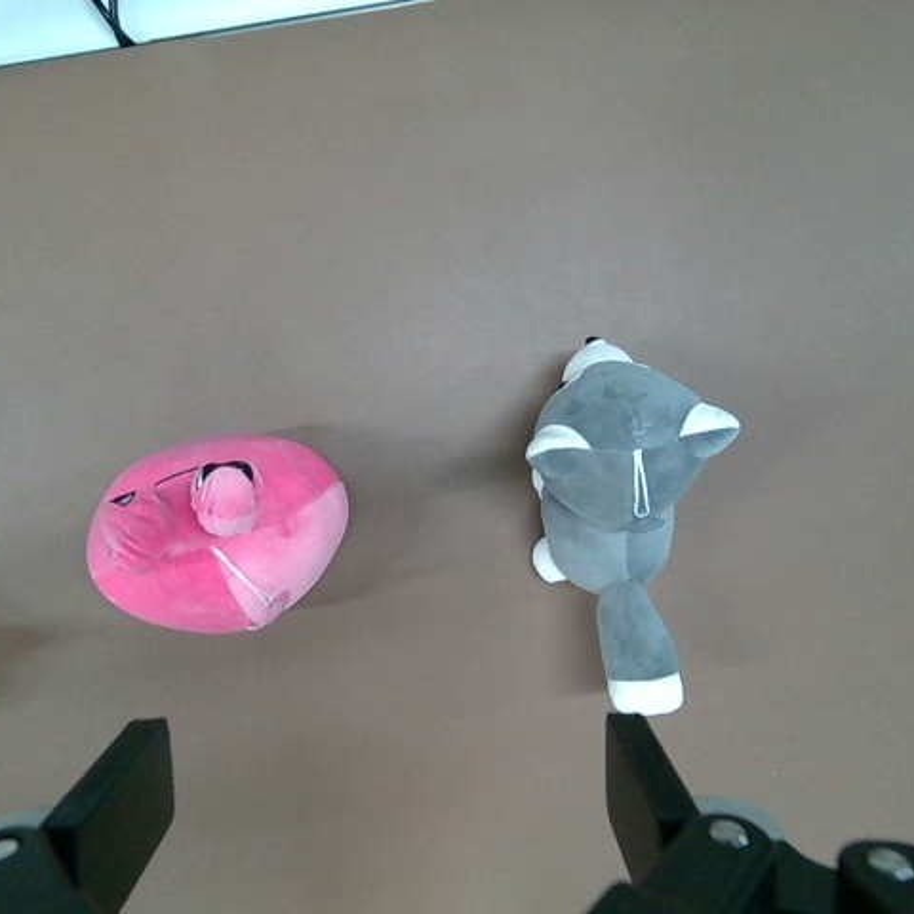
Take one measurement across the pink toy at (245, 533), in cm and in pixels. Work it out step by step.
Actual size ≈ 17.7 cm
Endpoints: (90, 533), (341, 533)
Size in pixels = 341 - 90 = 251 px
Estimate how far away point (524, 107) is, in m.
0.60
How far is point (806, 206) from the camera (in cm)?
61.3
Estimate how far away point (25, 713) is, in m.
0.64
